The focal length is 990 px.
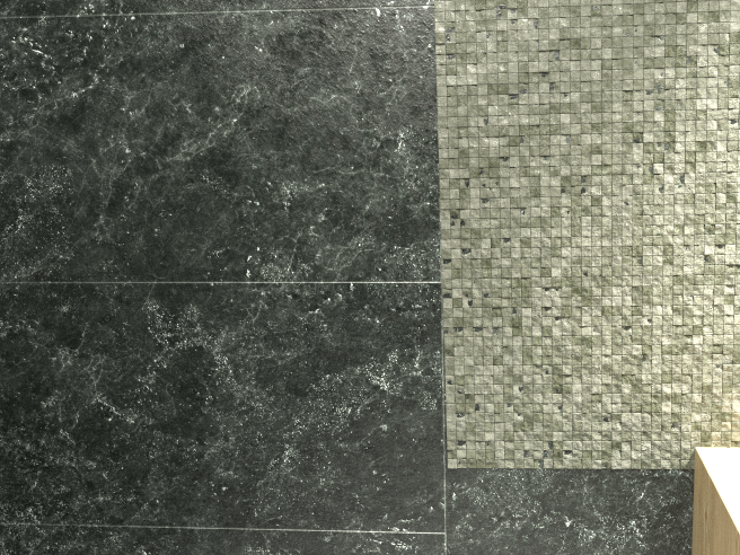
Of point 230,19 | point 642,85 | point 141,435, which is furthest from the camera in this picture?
point 141,435

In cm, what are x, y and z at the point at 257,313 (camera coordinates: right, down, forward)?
(-24, 8, 212)

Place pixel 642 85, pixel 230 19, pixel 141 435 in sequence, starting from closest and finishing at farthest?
1. pixel 642 85
2. pixel 230 19
3. pixel 141 435

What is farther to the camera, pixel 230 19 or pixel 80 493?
pixel 80 493

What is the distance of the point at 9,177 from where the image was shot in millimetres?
2174

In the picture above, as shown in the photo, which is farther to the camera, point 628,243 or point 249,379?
point 249,379

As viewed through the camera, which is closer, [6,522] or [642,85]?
[642,85]

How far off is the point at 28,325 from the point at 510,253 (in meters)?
1.06

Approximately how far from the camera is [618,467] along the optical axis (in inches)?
79.6

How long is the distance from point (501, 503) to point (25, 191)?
1.21m

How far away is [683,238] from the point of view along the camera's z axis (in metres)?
1.94

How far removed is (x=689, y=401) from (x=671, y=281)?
0.25m

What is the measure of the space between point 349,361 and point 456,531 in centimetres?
44

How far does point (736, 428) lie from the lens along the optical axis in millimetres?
1970

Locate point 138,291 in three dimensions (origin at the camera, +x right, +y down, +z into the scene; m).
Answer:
(-0.49, 0.03, 2.16)

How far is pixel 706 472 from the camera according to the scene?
6.05 feet

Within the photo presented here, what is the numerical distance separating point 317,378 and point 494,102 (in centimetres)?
69

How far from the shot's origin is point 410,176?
203 cm

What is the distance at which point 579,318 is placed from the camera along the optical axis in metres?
2.00

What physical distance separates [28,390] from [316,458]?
0.66m

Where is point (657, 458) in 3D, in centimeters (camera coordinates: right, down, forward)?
(60, 38, 201)

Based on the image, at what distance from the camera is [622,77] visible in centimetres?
193

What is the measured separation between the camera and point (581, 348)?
201cm
